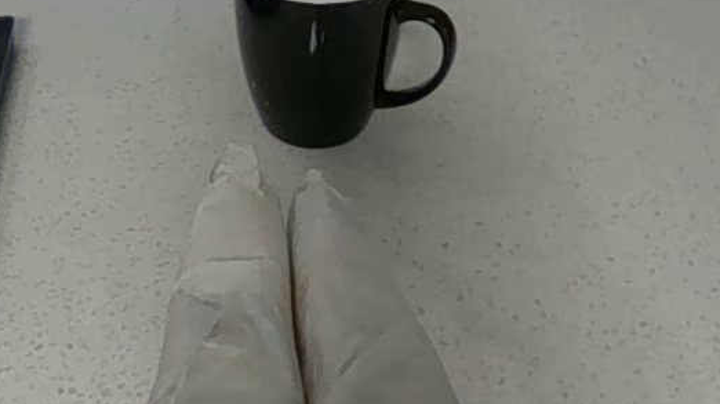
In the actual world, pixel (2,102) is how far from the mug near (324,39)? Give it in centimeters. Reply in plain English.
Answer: Taking depth into account, pixel (2,102) and the mug near (324,39) are 20.0 cm apart.
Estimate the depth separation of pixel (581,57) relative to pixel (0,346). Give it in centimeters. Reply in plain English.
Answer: Pixel (581,57) is more remote from the camera than pixel (0,346) by 21.8 cm.
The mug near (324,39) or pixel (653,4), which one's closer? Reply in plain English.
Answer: Out of pixel (653,4) and the mug near (324,39), closest to the camera is the mug near (324,39).
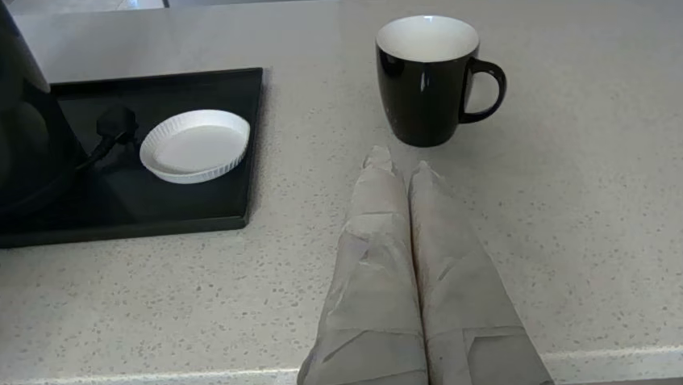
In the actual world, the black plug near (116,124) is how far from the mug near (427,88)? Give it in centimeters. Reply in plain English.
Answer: Taking depth into account, the black plug near (116,124) and the mug near (427,88) are 29.0 cm apart.
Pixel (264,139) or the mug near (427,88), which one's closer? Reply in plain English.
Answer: Out of the mug near (427,88) and pixel (264,139), closest to the camera is the mug near (427,88).
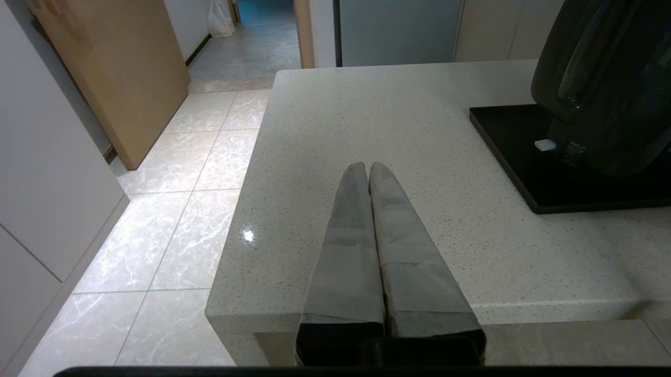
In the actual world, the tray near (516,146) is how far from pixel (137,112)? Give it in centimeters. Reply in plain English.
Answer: Taking depth into account, the tray near (516,146) and pixel (137,112) are 219.1 cm apart.
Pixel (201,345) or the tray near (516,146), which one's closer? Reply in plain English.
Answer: Out of the tray near (516,146) and pixel (201,345), closest to the camera is the tray near (516,146).
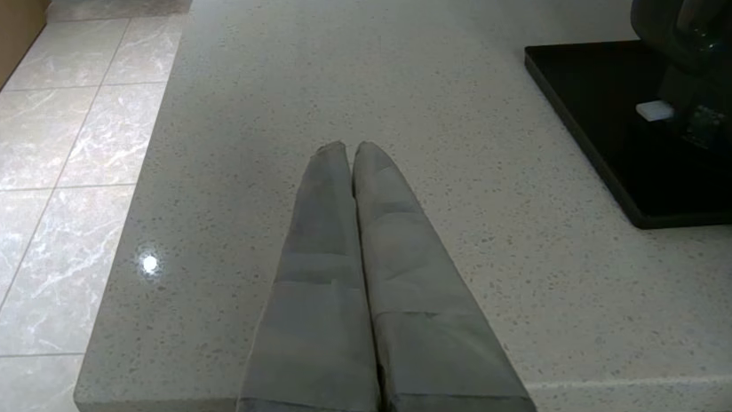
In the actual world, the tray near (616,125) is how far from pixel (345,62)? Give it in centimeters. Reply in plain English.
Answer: Taking depth into account, the tray near (616,125) and pixel (345,62) are 27.2 cm apart.
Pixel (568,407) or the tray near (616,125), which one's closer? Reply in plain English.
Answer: Out of the tray near (616,125) and pixel (568,407), closest to the camera is pixel (568,407).
